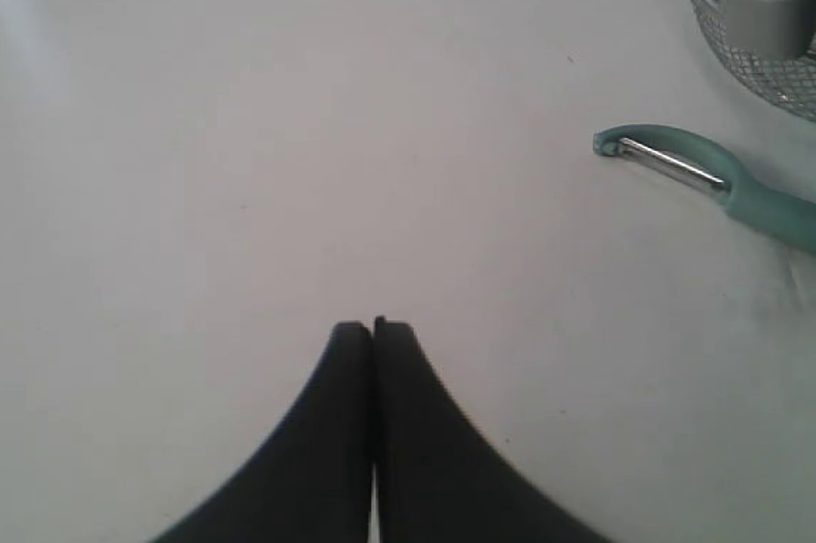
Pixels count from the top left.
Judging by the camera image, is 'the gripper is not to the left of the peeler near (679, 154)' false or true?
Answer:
false
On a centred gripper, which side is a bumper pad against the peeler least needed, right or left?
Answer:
left
